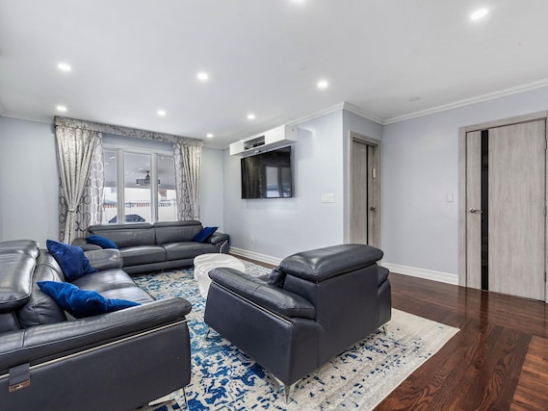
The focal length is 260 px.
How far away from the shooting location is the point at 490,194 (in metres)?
3.44

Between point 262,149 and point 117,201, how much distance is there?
2942 mm

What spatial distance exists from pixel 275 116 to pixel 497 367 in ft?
12.5

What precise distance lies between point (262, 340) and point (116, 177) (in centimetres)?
461

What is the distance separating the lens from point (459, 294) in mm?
3322

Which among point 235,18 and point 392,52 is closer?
point 235,18

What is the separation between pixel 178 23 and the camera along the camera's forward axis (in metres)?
1.96

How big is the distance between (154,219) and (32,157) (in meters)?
2.17

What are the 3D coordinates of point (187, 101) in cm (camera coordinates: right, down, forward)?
(-119, -142, 350)

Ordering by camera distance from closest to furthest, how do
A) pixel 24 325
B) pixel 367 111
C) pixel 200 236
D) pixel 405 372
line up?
1. pixel 24 325
2. pixel 405 372
3. pixel 367 111
4. pixel 200 236

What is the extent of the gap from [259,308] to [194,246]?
10.2 feet

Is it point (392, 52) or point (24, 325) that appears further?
point (392, 52)

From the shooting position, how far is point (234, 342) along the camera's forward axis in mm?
1799

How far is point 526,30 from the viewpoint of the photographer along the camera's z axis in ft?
6.98

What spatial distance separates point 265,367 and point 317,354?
32cm

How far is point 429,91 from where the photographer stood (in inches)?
130

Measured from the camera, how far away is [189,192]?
18.1ft

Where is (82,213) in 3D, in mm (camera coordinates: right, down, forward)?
(-3263, 130, 4290)

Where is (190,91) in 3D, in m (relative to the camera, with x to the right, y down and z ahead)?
(-1.05, -1.41, 3.19)

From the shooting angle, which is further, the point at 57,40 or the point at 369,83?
the point at 369,83

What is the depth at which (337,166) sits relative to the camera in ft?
12.4

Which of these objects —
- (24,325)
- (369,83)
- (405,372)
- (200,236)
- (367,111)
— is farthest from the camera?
(200,236)

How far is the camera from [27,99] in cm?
331
